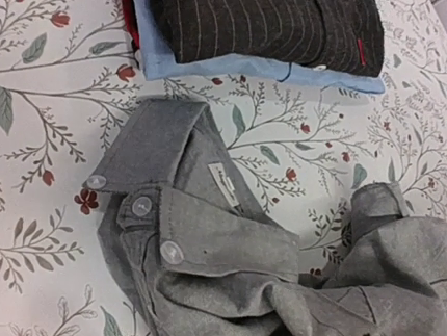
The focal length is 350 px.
camera to pixel (370, 133) distance pls
[A] 24.7 cm
[B] 37.8 cm
=> B
Tell me the distance from the viewpoint to the folded light blue shirt located at (236, 67).
[A] 277.8 cm
[B] 58.2 cm
[C] 26.7 cm
[D] 127.2 cm
=> C
Order pixel (32, 306) and pixel (183, 312) by distance to the camera: which is closest?
[A] pixel (183, 312)
[B] pixel (32, 306)
=> A
Of pixel (295, 7) and pixel (380, 163), which lies nearer to the camera?
[A] pixel (380, 163)
[B] pixel (295, 7)
=> B
What distance separates pixel (349, 85) from the camera?
[A] 49.2 cm
[B] 32.8 cm
=> B
Estimate how far from the lens pixel (396, 190) is.
[A] 29.3 cm
[B] 59.6 cm
=> A
